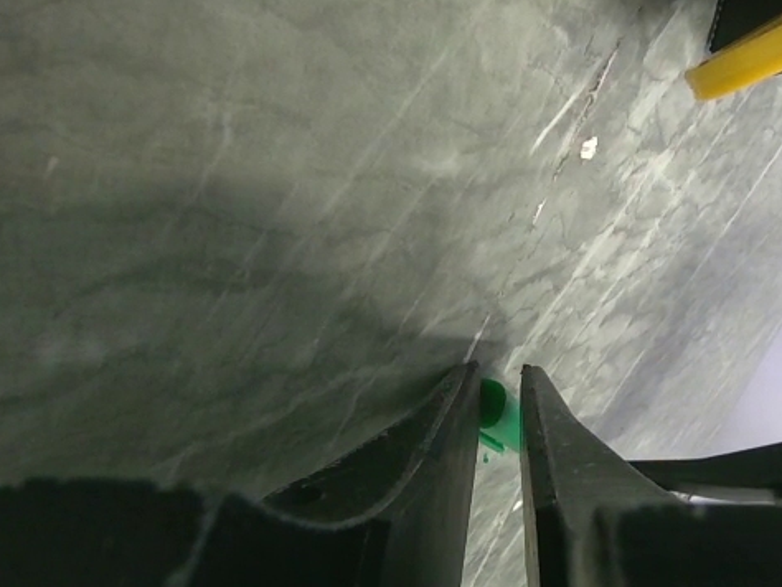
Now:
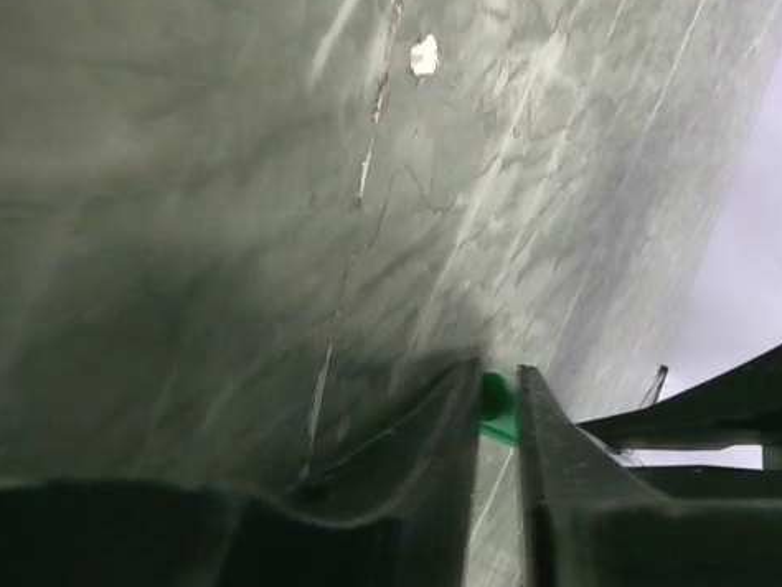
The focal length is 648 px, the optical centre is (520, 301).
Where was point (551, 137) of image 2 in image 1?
[649, 221]
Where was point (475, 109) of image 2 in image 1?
[607, 188]
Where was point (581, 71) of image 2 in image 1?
[679, 179]
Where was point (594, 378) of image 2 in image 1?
[637, 445]
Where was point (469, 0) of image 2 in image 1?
[621, 119]
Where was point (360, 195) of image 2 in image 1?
[533, 223]
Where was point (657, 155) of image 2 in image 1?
[726, 261]
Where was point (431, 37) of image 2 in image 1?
[595, 137]
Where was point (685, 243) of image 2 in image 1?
[739, 352]
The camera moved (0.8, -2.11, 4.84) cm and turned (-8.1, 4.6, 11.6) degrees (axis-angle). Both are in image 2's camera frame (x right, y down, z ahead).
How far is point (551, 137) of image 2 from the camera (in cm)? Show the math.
In image 1: (649, 221)
Lens distortion: small
With the camera's turn undone = (649, 221) rotated by (8.1, -4.6, -11.6) degrees = (571, 108)
Shift in y = 108 - 137 = -29 px
Pixels from centre = 108 - 301 = -193 px
Depth = (focal length * move down - pixels from centre * move ahead) / shift = (648 * (-2.11) - (-193) * 4.84) / (-29) = (-1367.28 - (-934.12)) / (-29) = -433.16 / (-29) = 14.9 cm
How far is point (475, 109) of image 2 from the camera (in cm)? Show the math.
In image 1: (607, 188)
Lens distortion: small
With the camera's turn undone = (607, 188) rotated by (8.1, -4.6, -11.6) degrees = (522, 82)
Shift in x = 522 - 475 = 47 px
Pixels from centre = 522 - 520 = 2 px
Depth = (focal length * move right - pixels from centre * move ahead) / shift = (648 * 0.8 - 2 * 4.84) / 47 = (518.4 - 9.68) / 47 = 508.72 / 47 = 10.8 cm
